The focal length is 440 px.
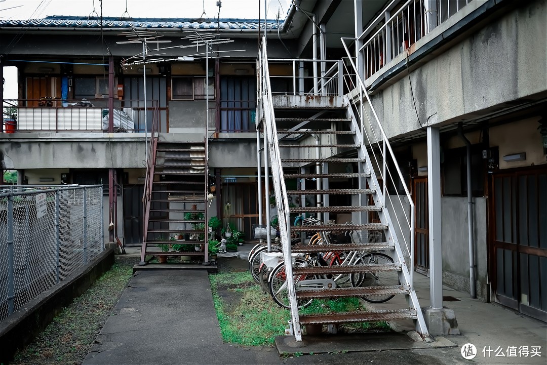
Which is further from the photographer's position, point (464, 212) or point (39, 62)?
point (39, 62)

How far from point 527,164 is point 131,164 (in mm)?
10539

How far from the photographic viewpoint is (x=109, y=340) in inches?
217

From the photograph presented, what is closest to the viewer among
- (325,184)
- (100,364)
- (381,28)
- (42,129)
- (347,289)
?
(100,364)

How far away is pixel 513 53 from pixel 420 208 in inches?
239

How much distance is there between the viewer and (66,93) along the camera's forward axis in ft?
49.3

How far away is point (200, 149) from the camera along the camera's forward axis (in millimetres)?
12703

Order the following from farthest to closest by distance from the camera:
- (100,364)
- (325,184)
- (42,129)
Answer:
1. (42,129)
2. (325,184)
3. (100,364)

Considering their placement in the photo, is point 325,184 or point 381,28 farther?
point 325,184

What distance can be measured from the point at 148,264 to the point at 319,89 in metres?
6.32

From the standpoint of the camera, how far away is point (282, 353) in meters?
4.93

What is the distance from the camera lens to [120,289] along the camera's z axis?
8.66 metres

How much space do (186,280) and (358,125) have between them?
4.70 metres

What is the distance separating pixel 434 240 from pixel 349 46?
1031cm

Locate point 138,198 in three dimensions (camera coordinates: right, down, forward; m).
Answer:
(-4.63, 0.55, 15.00)

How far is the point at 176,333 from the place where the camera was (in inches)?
229

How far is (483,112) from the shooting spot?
15.4 feet

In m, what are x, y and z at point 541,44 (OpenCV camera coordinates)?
(2.22, -1.14, 3.63)

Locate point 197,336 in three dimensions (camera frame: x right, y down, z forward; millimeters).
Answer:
(-978, 1996, 5672)

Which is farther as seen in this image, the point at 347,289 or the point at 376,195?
the point at 376,195

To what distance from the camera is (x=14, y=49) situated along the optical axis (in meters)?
13.5

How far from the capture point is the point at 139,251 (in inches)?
547

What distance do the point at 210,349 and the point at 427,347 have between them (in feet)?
8.33
